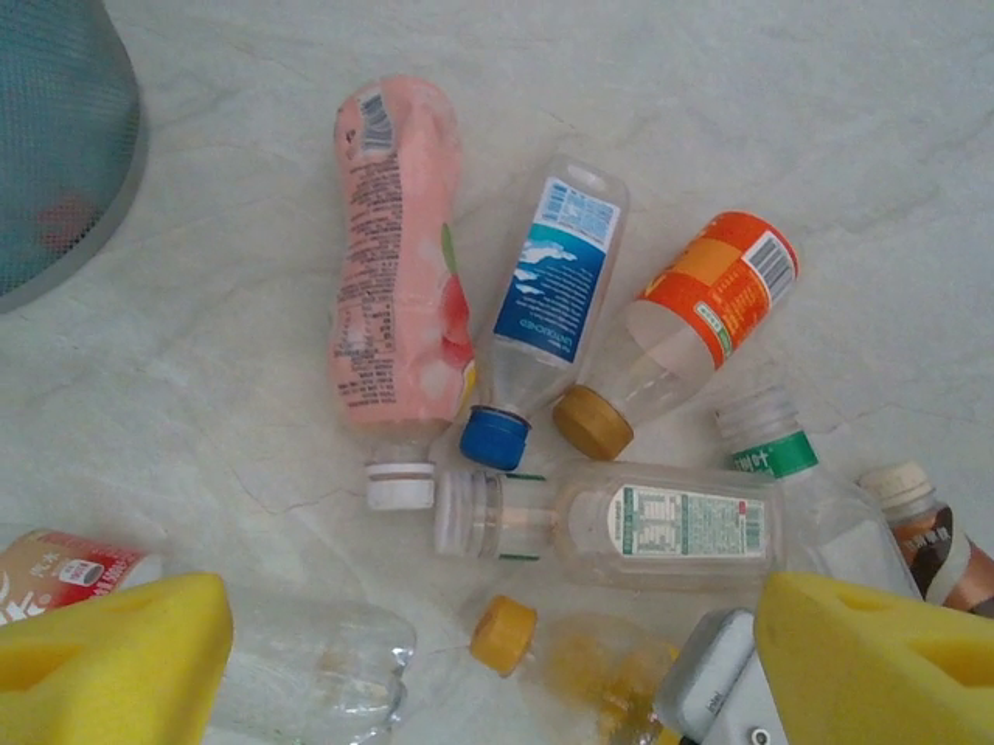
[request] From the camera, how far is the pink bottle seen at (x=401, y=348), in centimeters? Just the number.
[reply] 26.0
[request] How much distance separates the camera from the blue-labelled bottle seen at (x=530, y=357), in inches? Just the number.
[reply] 11.2
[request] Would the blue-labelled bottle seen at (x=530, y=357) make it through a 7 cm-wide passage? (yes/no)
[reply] yes
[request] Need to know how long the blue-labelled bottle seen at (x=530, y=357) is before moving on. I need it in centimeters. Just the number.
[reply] 16.4
